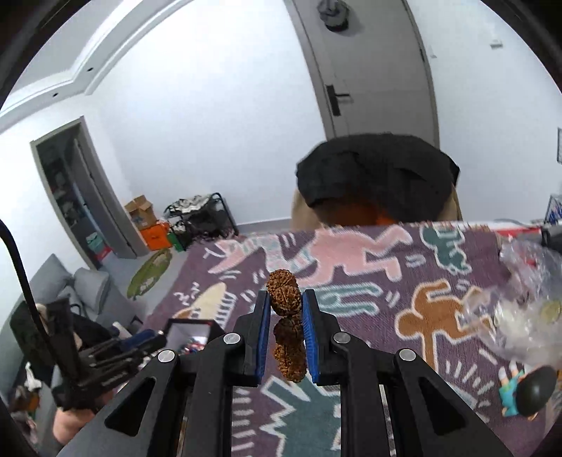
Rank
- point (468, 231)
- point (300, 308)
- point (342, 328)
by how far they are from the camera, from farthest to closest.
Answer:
1. point (468, 231)
2. point (342, 328)
3. point (300, 308)

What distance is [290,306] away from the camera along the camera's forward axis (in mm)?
113

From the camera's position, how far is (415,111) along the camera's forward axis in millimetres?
1127

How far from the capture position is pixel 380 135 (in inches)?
22.33

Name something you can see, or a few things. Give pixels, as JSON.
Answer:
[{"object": "brown seed-bead bracelet", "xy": [285, 299]}]

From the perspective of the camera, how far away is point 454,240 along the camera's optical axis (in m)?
0.338

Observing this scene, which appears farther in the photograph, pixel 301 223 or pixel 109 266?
pixel 109 266

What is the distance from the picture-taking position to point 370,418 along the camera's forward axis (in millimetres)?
39

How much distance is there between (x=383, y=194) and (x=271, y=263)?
35.6 centimetres

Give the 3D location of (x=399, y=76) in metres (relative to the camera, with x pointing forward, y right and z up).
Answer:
(1.001, 0.791, 1.137)

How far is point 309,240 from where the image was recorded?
0.457 metres

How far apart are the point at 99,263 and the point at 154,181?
1.899 m

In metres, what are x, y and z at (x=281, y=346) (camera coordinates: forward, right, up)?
(0.117, -0.002, -0.061)

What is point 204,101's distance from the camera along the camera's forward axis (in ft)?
4.552

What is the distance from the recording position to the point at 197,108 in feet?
4.684

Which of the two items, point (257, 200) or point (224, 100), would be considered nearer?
point (224, 100)

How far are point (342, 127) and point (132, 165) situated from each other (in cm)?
216.5

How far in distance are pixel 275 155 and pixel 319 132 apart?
0.388 metres
